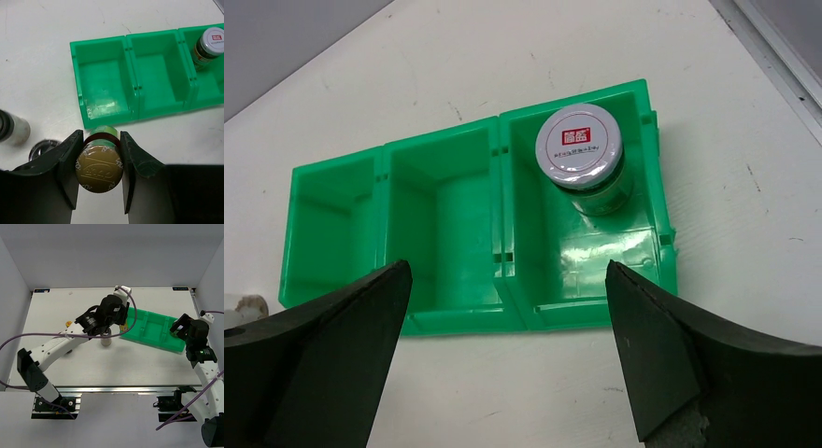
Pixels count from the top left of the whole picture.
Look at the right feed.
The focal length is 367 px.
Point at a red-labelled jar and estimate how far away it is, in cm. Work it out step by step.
Location: (581, 150)
Endpoints: (550, 178), (622, 142)
Apparent span = sqrt((622 - 550)**2 + (178 - 142)**2) = 80 px
True span ~ 5.4 cm
Depth = focal length * true span / apparent span = 367 * 5.4 / 80 = 24.8 cm
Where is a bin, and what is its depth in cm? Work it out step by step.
Location: (448, 321)
Endpoints: (448, 128), (498, 332)
Apparent span = sqrt((498 - 448)**2 + (332 - 128)**2) = 210 px
True span ~ 18.4 cm
Depth = focal length * true span / apparent span = 367 * 18.4 / 210 = 32.2 cm
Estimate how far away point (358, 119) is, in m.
0.480
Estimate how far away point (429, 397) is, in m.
0.361
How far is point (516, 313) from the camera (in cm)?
29.7
